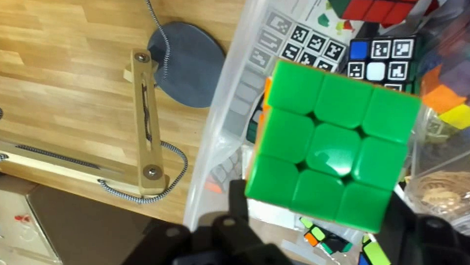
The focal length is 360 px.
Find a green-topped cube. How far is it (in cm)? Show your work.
Location: (329, 157)
Edges: (262, 128), (402, 166)
Span in the image = √((402 - 262)² + (166 - 128)²) = 145 px
Physical span ≈ 5.8 cm
Distance from the camera = focal length · physical span / span in the image = 360 · 5.8 / 145 = 14.4 cm
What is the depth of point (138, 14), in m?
0.577
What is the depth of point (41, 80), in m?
0.764
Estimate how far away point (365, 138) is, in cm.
14.4
